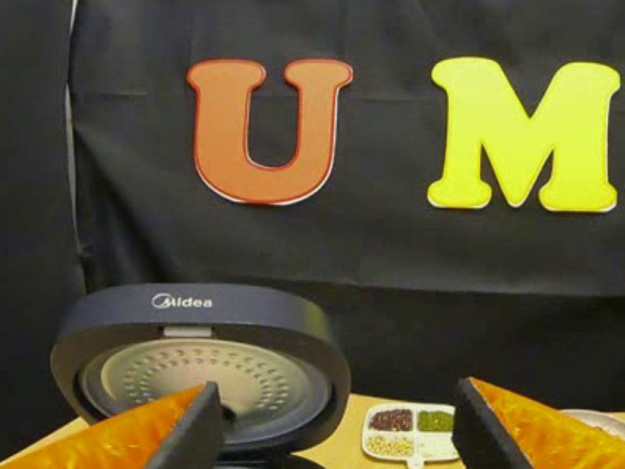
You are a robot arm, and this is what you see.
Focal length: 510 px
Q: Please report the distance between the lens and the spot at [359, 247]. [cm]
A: ~88.8 centimeters
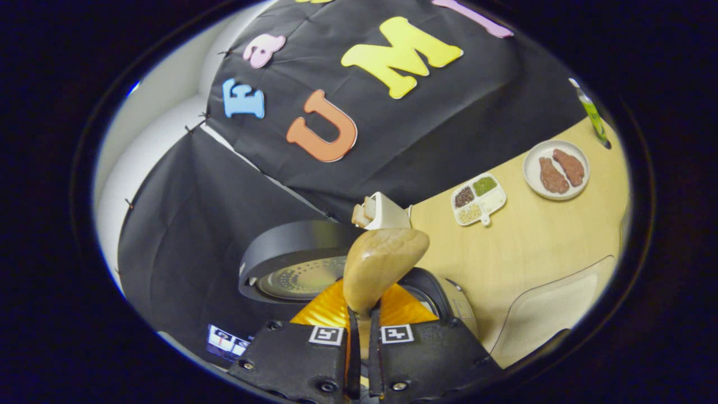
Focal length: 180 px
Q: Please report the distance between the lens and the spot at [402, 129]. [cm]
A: ~57.8 centimeters
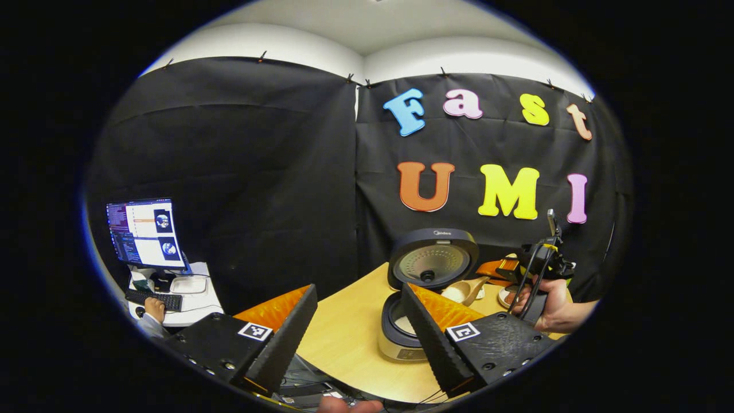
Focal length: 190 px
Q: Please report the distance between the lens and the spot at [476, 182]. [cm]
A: ~79.5 centimeters
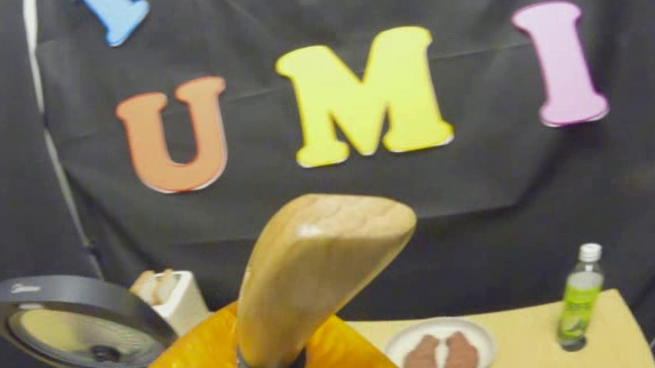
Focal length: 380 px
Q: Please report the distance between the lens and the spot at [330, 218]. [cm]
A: ~8.2 centimeters
